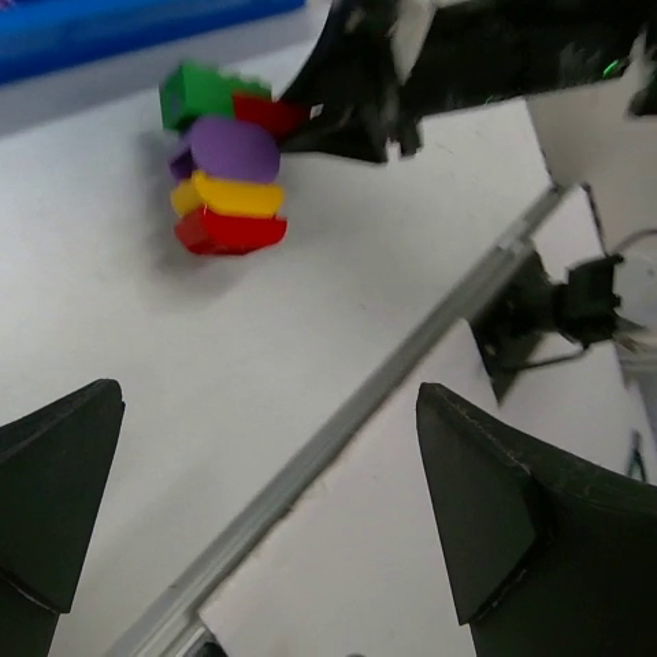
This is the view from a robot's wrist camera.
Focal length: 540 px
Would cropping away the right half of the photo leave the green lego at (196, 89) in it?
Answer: yes
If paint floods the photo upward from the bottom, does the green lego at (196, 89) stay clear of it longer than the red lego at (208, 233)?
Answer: yes
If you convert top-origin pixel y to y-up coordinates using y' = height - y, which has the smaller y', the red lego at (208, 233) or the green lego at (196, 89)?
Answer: the red lego
